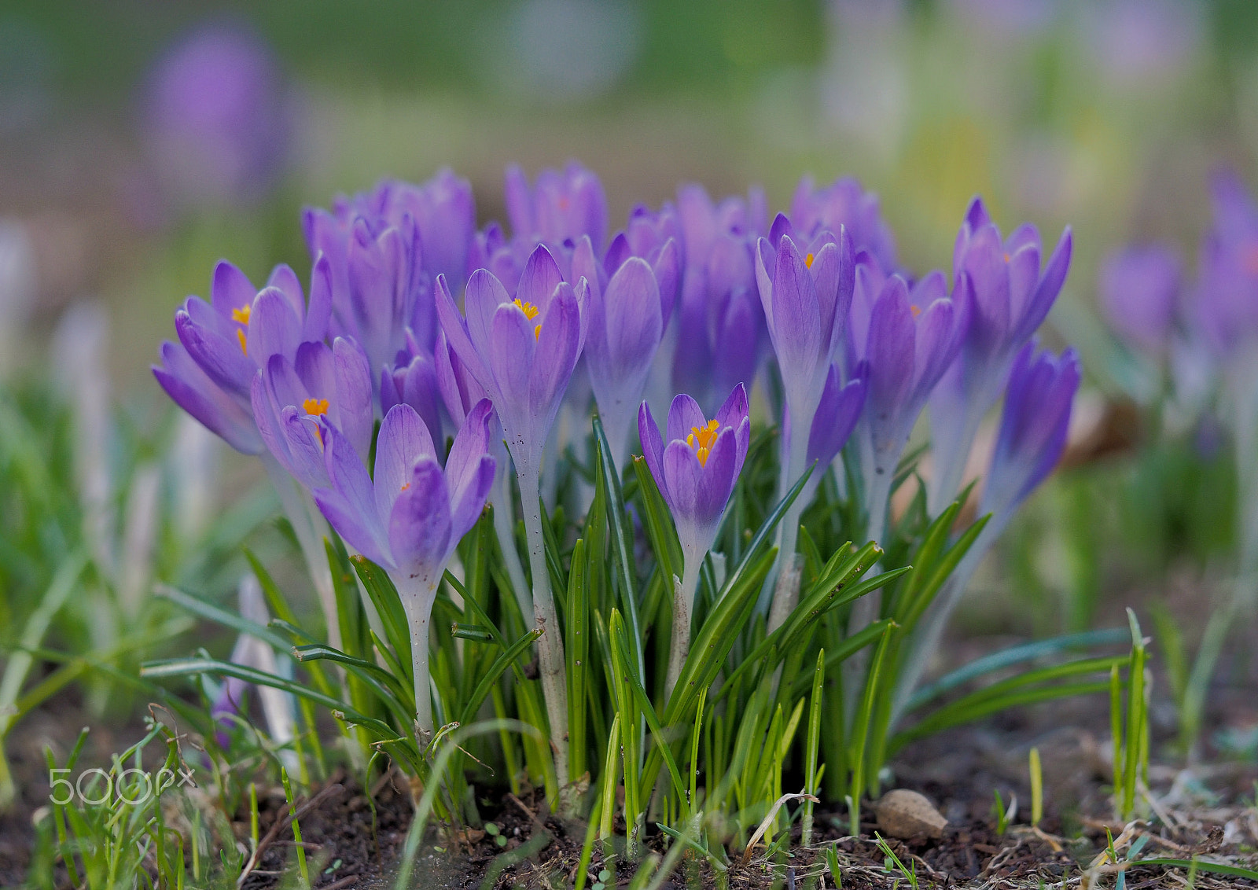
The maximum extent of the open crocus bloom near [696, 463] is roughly 2.9 centimetres.
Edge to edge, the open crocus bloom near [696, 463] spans 1.7 centimetres.
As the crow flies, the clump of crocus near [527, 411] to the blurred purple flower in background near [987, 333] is 9.5 centimetres.
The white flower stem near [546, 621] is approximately 0.4 centimetres in width.
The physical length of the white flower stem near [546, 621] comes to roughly 6.0 centimetres.
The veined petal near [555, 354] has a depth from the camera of 29.1 centimetres.
